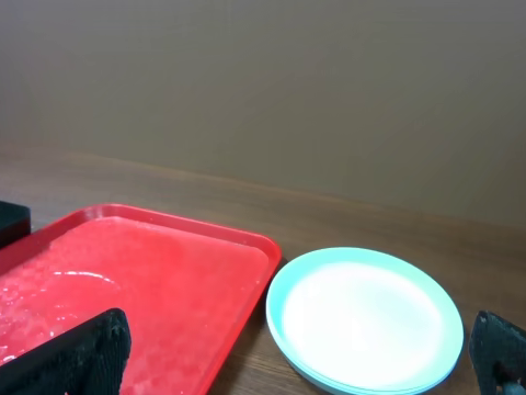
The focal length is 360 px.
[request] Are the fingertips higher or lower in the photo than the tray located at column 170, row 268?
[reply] Lower
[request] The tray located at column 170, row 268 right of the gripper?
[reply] No
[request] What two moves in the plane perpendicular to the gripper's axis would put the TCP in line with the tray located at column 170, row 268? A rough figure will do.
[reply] 0.15 meters to the left; 0.17 meters down
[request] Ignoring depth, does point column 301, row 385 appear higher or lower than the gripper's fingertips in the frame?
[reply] Lower
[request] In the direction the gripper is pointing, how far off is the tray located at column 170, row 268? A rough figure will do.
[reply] 0.27 meters
